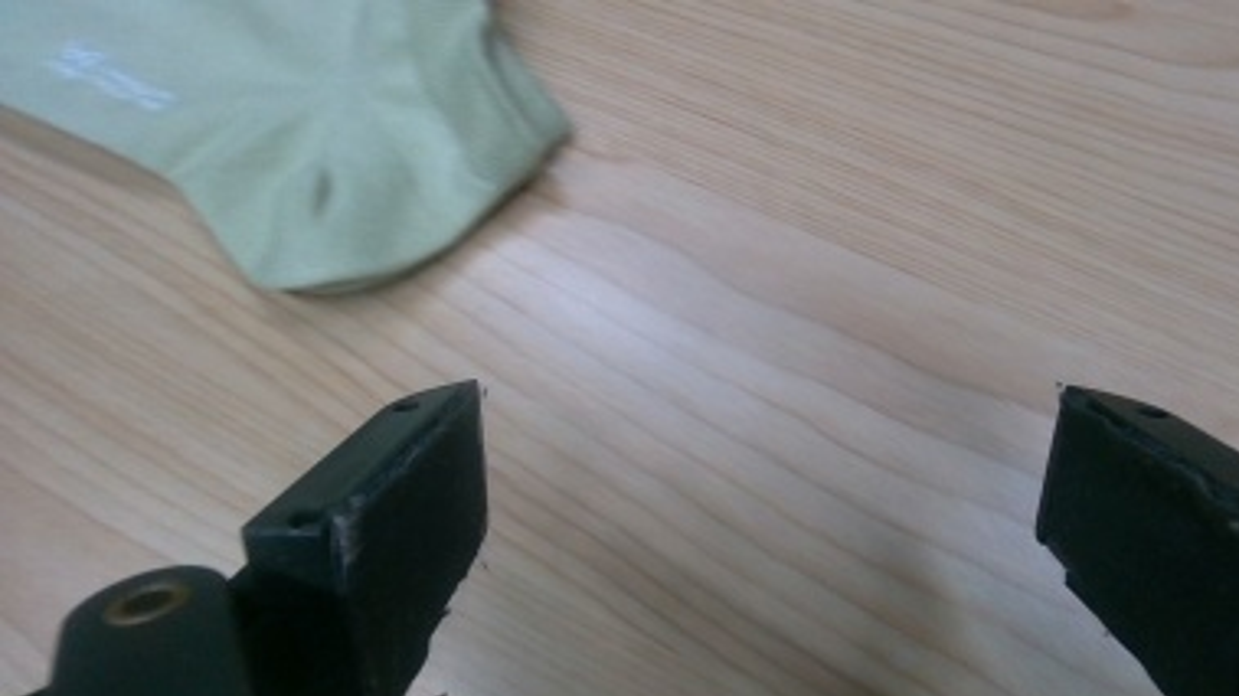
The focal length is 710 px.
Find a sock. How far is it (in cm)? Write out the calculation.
Position in the image: (344, 122)
Edges: (102, 145), (554, 145)
Apparent span = 554 - 102 = 452 px
Physical span ≈ 10.7 cm
Depth = focal length · physical span / apparent span = 710 · 10.7 / 452 = 16.8 cm
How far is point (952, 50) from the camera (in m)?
0.173
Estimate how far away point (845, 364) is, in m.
0.140
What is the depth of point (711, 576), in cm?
12.5
